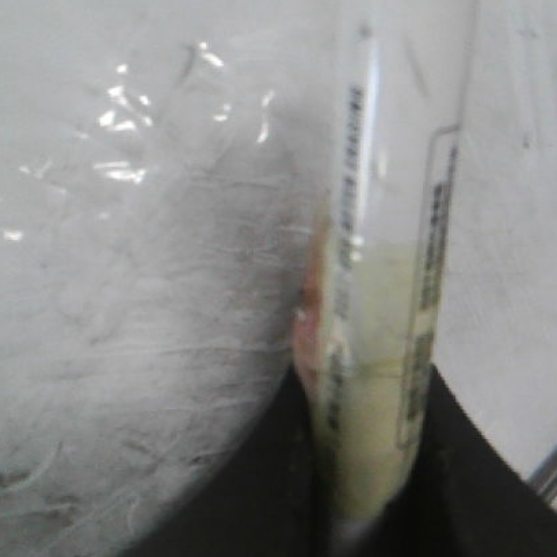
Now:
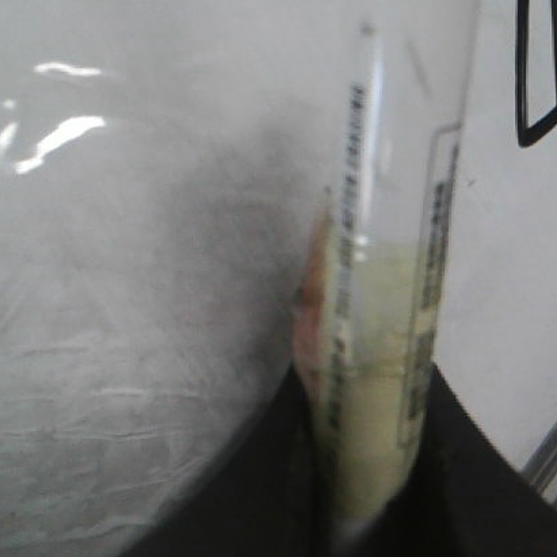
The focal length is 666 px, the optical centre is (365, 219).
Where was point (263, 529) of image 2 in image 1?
on the gripper
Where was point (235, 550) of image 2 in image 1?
on the gripper
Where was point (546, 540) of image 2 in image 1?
on the gripper
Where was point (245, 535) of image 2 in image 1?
on the gripper
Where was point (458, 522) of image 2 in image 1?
on the gripper
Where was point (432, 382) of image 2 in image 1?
on the gripper
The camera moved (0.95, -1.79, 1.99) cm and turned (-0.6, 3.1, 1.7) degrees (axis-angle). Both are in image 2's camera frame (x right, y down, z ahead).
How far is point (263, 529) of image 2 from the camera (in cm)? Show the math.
Match in image 1: it moves with the camera, so can't triangulate
Depth ≈ 6.6 cm
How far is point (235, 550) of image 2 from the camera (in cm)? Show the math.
Match in image 1: it moves with the camera, so can't triangulate
Depth ≈ 6.2 cm
